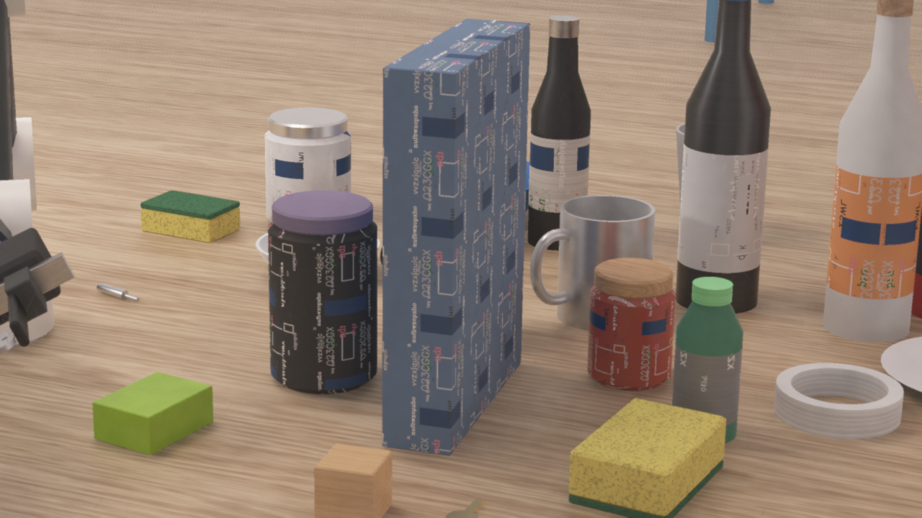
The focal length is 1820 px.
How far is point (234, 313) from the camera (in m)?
1.640
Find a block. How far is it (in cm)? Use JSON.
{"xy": [353, 483], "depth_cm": 122.6}
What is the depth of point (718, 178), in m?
1.619
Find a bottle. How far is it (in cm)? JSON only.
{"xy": [709, 354], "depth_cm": 135.5}
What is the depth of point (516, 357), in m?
1.516
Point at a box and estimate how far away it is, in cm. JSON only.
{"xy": [452, 229], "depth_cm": 129.6}
